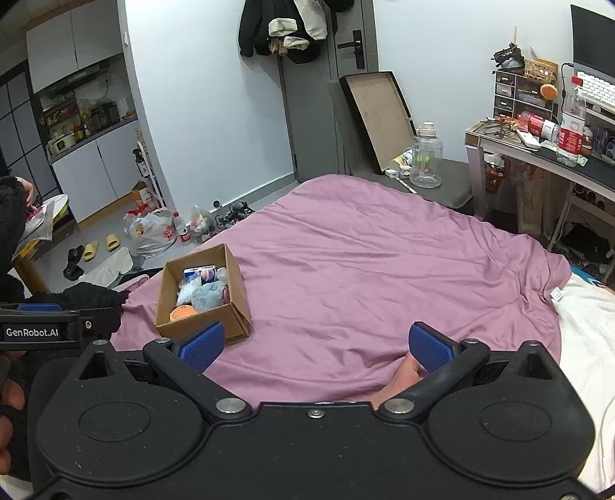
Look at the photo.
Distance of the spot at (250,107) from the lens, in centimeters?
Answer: 157.5
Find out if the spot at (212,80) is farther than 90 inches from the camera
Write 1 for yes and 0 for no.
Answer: 0
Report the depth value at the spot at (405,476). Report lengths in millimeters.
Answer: 37
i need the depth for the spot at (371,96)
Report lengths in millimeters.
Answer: 1021
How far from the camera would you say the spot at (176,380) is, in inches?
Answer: 2.5
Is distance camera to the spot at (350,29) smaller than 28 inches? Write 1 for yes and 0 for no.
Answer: 0
